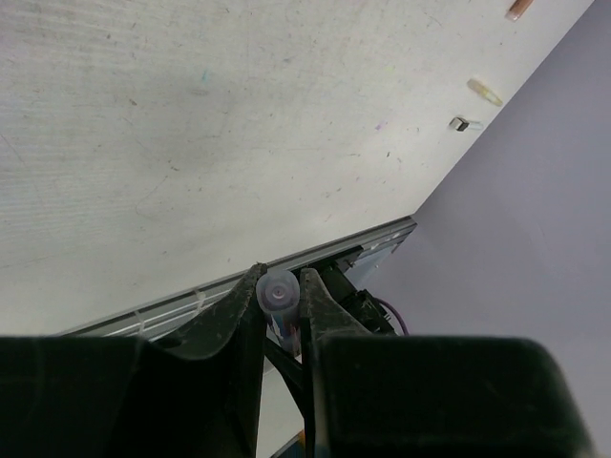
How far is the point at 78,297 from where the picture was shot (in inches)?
10.62

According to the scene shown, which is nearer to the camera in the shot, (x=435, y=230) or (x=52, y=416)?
(x=52, y=416)

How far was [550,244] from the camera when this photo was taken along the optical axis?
0.62 meters

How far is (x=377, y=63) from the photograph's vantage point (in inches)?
11.39

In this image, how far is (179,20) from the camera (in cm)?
16.9

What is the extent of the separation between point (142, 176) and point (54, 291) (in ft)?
0.34

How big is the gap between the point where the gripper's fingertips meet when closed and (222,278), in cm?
26.4

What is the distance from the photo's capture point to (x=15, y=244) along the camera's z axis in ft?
0.66

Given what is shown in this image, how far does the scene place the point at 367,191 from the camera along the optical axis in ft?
1.56

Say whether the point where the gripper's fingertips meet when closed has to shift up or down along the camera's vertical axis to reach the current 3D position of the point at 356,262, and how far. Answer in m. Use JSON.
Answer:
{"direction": "down", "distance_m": 0.040}

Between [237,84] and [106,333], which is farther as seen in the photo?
[106,333]

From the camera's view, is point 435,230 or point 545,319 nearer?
point 545,319

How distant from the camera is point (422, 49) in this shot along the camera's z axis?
1.027ft

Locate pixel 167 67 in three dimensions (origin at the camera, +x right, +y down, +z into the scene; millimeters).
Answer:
(-64, -81, 183)

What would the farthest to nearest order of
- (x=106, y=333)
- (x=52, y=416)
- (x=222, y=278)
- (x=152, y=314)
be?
(x=222, y=278) > (x=152, y=314) > (x=106, y=333) > (x=52, y=416)

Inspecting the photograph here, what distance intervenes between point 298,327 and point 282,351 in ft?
0.23

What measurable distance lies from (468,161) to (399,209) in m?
0.17

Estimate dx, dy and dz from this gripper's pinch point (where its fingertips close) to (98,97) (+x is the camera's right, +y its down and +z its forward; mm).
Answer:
(-87, -79, 23)

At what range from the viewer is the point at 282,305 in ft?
0.37

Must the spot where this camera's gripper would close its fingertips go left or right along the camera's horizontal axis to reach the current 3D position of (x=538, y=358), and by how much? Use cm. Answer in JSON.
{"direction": "right", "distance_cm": 2.7}

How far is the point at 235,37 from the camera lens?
0.19m

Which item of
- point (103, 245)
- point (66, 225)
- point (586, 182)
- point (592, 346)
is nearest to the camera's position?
point (66, 225)

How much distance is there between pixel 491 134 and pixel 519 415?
70.7 centimetres

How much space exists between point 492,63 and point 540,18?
0.07 meters

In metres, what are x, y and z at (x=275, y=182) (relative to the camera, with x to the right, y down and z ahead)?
(-0.020, -0.043, 0.324)

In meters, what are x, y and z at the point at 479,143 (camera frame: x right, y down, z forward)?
(0.318, -0.156, 0.653)

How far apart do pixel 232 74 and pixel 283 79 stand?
4.0 centimetres
